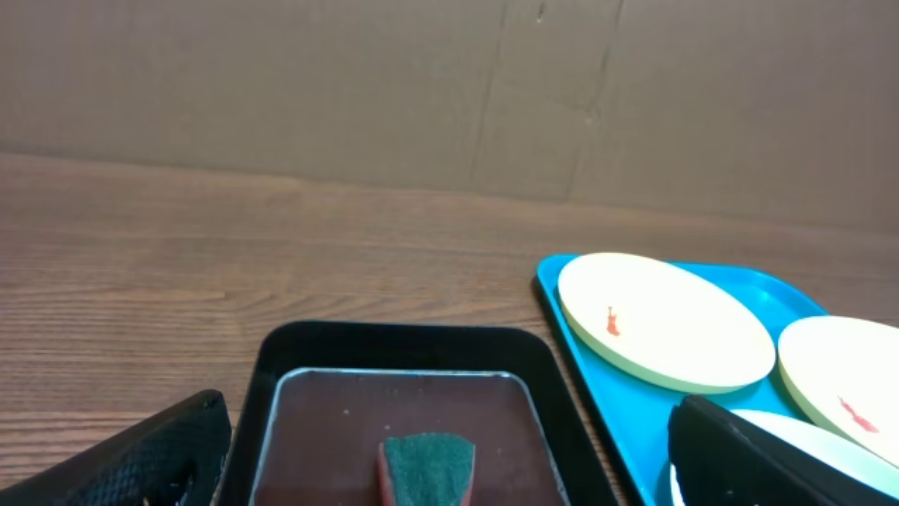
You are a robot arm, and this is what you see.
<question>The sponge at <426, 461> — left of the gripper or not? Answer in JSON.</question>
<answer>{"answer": true}</answer>
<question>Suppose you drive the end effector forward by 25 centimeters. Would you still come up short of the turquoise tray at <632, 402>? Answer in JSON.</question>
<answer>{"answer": false}</answer>
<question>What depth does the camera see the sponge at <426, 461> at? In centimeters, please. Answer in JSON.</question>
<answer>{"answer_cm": 23.7}</answer>
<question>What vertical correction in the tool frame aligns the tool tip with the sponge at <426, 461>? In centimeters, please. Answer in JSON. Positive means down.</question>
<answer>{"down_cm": 12.9}</answer>
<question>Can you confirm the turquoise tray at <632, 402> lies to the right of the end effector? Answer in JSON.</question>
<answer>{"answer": true}</answer>
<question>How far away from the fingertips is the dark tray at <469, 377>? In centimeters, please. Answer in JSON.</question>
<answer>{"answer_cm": 24.1}</answer>
